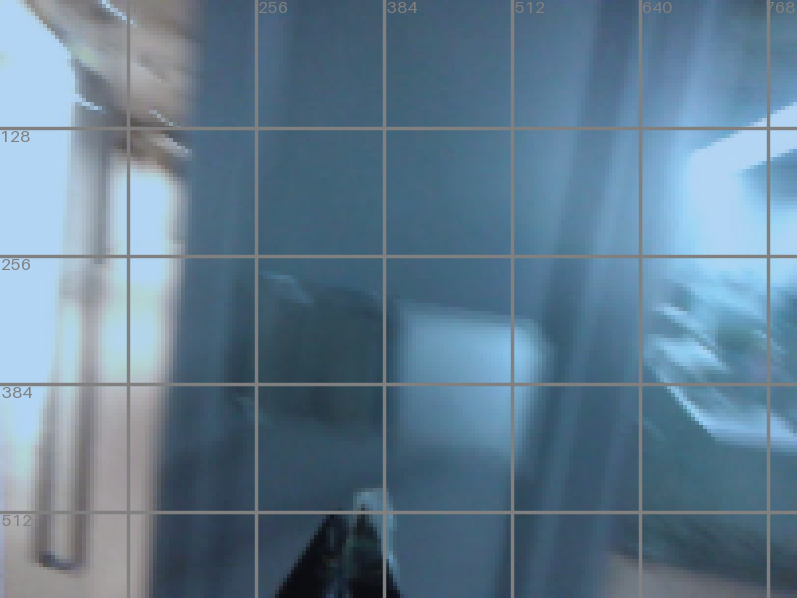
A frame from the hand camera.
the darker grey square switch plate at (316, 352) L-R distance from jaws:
Left 55 mm.
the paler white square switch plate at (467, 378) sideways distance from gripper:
Right 43 mm.
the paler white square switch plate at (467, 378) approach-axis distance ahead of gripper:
210 mm.
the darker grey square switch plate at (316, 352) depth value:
374 mm.
